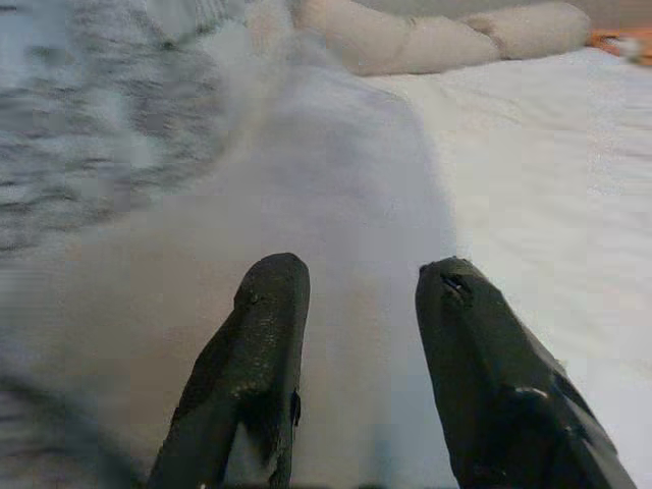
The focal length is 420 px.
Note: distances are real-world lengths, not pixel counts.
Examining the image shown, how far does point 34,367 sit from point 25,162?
0.227ft

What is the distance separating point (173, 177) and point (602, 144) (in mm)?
690

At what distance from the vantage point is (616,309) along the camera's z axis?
39.1 cm

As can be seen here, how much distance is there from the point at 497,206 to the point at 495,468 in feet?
1.717

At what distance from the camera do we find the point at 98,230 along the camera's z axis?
16.0 cm

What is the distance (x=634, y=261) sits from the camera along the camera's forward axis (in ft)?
1.450

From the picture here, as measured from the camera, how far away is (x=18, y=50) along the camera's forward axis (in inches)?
5.95

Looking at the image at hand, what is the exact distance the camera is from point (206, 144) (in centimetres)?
27.8

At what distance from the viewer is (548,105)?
0.810m

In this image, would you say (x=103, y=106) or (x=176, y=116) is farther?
(x=176, y=116)

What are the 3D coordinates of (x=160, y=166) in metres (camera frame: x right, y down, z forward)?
(-0.090, -0.043, 0.222)

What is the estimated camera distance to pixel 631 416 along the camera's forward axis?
0.309 m

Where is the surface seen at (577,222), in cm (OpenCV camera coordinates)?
(30.2, -3.0, 50.4)

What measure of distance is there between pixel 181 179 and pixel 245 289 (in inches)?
6.88

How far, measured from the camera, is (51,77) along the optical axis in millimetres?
162

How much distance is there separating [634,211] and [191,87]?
0.527 meters

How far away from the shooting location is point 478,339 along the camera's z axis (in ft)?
0.219

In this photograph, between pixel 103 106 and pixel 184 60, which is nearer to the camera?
pixel 103 106

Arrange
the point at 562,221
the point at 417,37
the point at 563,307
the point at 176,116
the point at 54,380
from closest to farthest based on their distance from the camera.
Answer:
the point at 54,380 < the point at 176,116 < the point at 563,307 < the point at 562,221 < the point at 417,37

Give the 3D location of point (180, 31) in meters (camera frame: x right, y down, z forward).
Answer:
(-0.103, -0.151, 0.289)

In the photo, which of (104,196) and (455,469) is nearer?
(455,469)

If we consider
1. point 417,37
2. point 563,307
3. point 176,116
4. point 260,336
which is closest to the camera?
point 260,336
